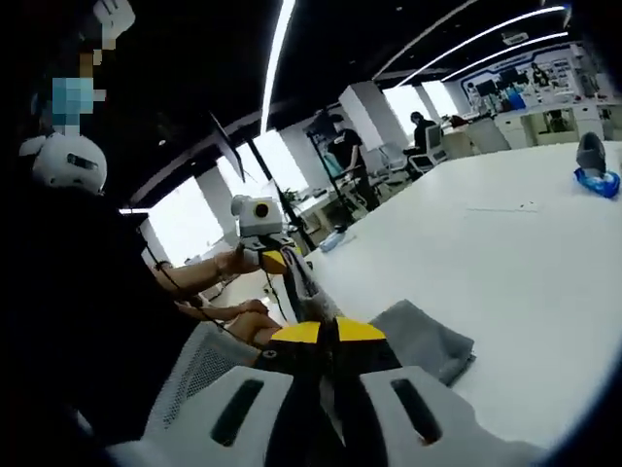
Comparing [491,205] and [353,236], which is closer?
[491,205]

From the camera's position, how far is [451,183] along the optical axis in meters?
0.73

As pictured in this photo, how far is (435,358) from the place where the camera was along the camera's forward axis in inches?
7.78

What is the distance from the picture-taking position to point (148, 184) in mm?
3092

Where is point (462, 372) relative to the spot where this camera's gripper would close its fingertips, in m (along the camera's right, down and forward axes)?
(0.157, 0.119, 0.026)

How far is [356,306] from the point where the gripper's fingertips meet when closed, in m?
0.31

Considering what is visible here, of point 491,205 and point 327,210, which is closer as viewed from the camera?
point 491,205

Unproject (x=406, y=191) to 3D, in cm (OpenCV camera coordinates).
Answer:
(42.9, -17.7, 96.9)

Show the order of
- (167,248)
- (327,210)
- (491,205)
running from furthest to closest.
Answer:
(167,248), (327,210), (491,205)

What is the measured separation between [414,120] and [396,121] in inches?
76.84

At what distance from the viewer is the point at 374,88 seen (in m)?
3.93

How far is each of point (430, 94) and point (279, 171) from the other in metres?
5.07

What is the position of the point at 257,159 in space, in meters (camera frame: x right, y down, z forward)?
(-0.349, -0.362, 1.030)

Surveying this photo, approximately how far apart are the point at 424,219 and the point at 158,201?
208.85 inches

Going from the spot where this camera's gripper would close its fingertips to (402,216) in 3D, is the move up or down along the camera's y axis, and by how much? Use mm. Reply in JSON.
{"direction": "up", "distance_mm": 91}

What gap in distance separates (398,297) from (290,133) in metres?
5.04

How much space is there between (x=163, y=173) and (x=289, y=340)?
4.65m

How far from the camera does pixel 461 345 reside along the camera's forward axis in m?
0.18

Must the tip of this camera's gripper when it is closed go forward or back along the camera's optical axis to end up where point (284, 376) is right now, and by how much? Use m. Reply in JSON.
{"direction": "back", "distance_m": 0.075}

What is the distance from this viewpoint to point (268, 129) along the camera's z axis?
14.844 ft

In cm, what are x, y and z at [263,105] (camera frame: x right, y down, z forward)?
(-99.1, -206.4, 298.4)

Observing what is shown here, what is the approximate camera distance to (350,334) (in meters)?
0.09

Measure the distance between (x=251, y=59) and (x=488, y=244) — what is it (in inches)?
119.30

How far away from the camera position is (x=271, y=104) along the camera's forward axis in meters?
3.53

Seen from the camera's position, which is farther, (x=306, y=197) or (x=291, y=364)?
(x=306, y=197)

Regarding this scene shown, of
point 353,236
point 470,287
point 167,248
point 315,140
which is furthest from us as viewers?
point 167,248

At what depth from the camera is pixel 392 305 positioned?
0.35 m
